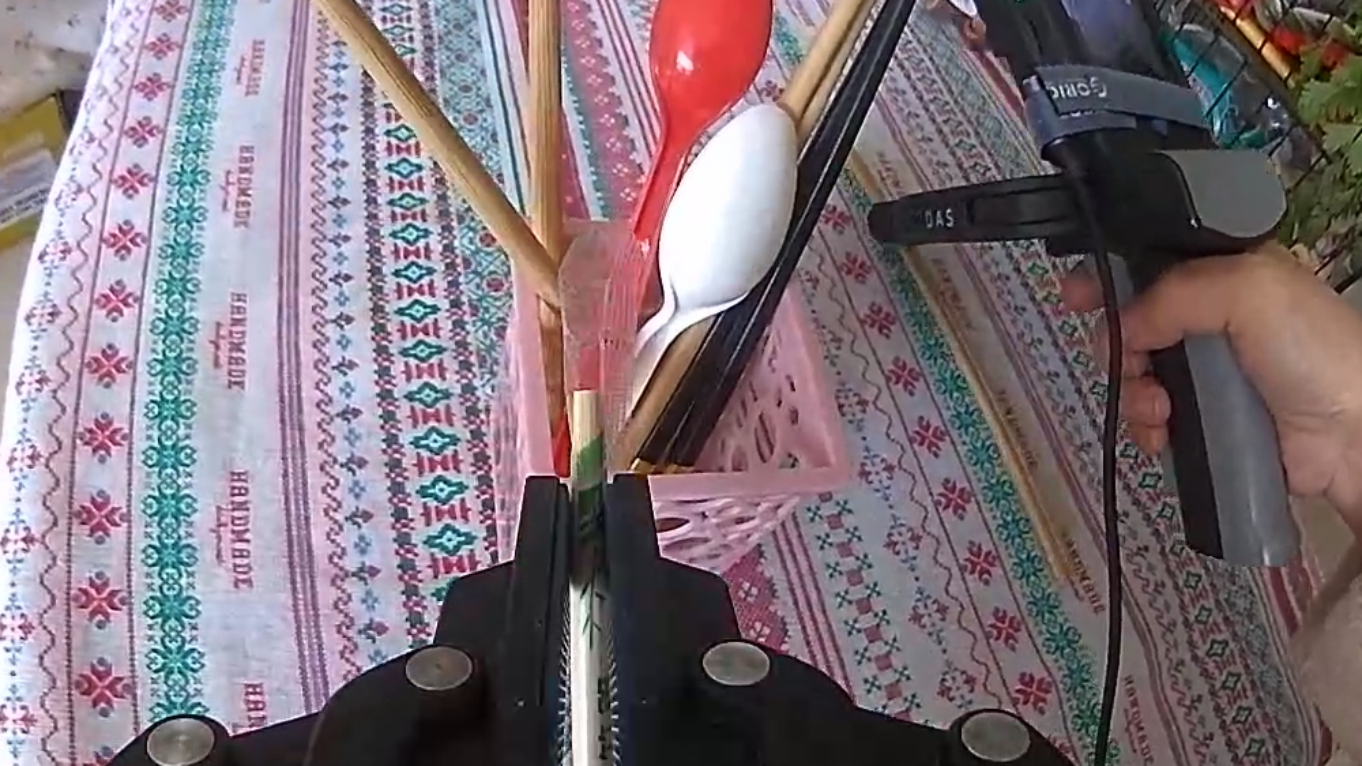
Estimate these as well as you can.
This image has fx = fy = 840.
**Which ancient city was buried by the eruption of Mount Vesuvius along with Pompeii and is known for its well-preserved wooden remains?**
Herculaneum was buried along with Pompeii in AD 79.

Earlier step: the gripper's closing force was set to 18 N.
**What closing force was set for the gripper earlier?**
18 N

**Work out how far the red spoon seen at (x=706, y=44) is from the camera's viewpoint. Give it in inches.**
That's 7.1in.

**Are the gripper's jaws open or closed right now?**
Nearly closed, around a thin stick

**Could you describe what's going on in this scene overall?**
A black gripper is above a table covered with a colourful patterned cloth, near a pink openwork basket holding spoons and long thin sticks. On the right, a person's hand grips the handle of a black and grey device. There is some greenery and a dark wire mesh at the upper right.

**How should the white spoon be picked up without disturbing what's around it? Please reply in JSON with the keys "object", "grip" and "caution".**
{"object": "white spoon", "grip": "hold it gently by the bowl end and lift it straight out", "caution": "avoid knocking the red spoon and the sticks beside it"}

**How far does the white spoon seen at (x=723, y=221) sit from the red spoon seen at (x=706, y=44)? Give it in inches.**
Best guess: 1.6in.

